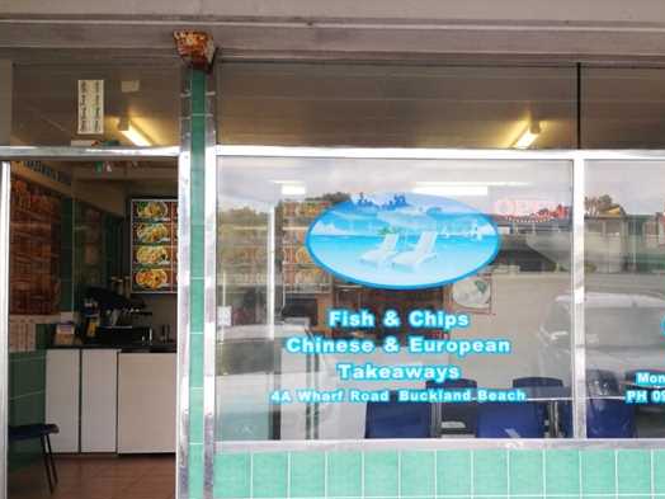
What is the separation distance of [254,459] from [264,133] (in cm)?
190

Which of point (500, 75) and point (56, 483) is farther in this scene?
point (56, 483)

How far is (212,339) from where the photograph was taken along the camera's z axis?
4940 millimetres

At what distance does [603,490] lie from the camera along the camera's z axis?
4.77 metres

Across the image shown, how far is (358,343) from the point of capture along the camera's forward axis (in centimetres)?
503

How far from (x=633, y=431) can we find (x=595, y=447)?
282 millimetres

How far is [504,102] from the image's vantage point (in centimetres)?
511

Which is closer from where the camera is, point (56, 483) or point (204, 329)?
point (204, 329)

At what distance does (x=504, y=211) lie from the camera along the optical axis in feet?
16.5

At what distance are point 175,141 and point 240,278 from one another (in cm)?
91

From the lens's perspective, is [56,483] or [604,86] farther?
[56,483]

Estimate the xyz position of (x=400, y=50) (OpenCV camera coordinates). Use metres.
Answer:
(0.40, -1.18, 5.02)

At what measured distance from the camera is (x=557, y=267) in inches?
195

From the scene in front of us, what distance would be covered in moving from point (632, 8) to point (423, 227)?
1700mm

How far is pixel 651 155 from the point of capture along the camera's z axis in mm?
4949

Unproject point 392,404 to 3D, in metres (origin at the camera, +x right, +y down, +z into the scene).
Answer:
(0.36, 0.93, 5.01)

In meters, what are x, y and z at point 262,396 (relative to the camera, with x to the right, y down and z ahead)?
(-0.41, 0.87, 5.02)

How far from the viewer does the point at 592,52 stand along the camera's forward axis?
4.97 m

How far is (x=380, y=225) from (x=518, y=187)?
86 cm

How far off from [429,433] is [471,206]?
138 cm

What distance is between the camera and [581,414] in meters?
4.87
